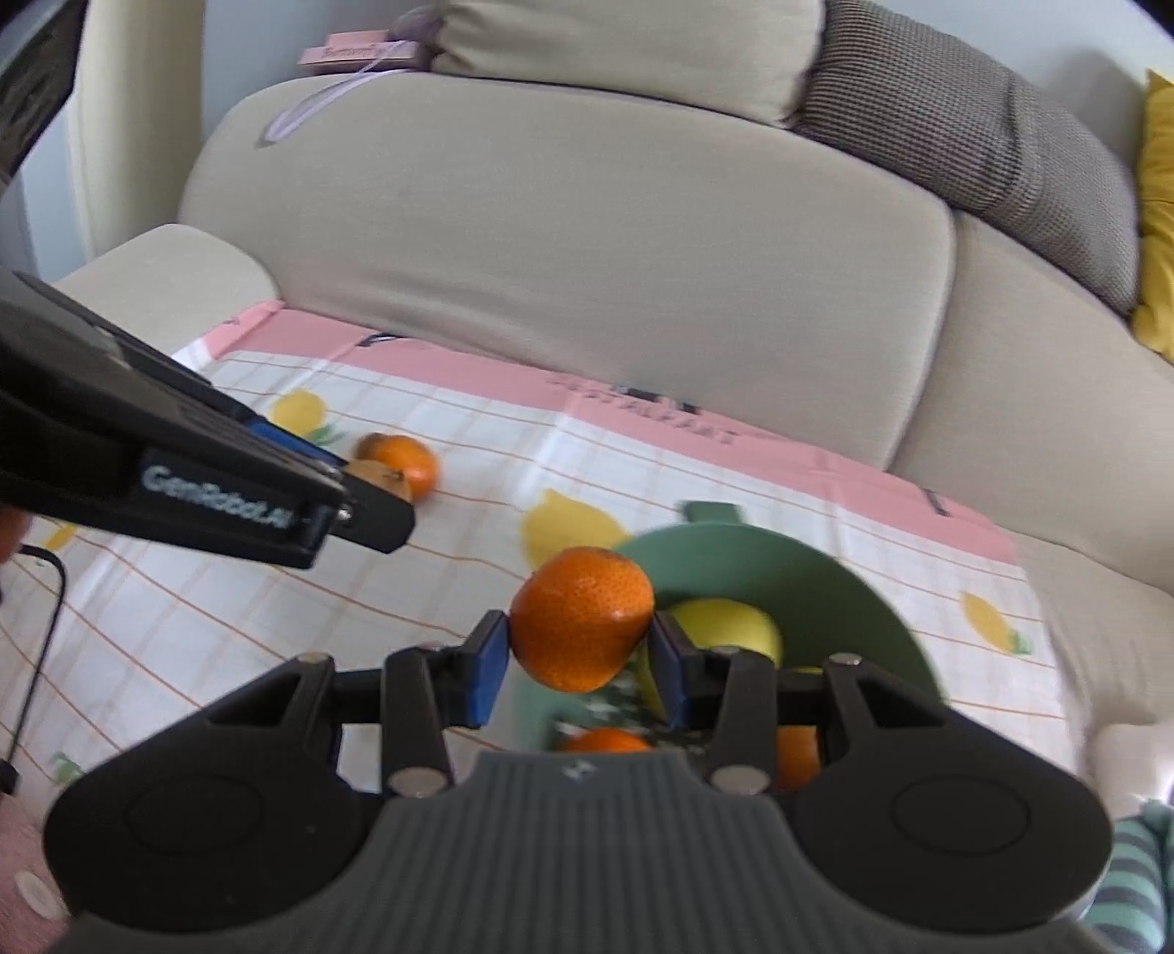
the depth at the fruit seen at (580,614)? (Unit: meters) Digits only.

0.133

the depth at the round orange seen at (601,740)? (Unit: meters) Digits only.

0.222

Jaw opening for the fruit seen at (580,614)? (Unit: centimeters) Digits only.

3.3

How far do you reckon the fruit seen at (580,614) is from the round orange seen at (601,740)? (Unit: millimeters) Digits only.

118

